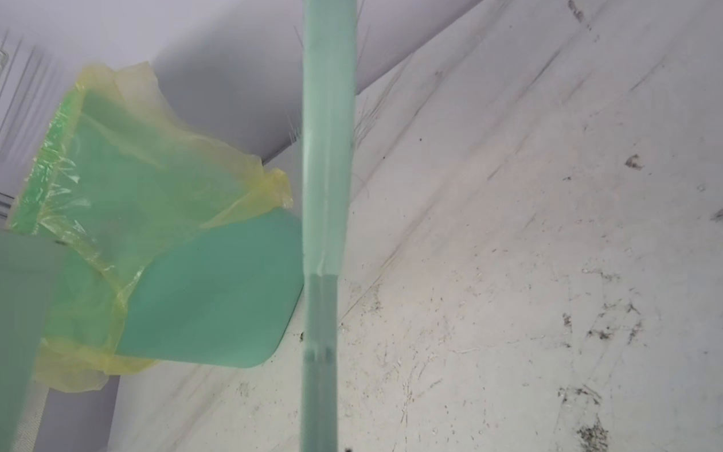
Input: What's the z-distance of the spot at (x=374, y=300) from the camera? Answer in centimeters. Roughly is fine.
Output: Estimated at 37 cm.
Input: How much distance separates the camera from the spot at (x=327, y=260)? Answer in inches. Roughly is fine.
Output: It's 4 in away.
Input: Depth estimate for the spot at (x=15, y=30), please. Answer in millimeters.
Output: Estimated at 415 mm.
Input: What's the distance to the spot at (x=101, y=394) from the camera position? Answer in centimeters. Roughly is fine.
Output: Roughly 67 cm.
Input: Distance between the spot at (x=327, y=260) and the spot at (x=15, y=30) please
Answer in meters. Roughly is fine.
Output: About 0.55 m, straight-line.
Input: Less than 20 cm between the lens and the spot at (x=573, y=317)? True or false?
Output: False.
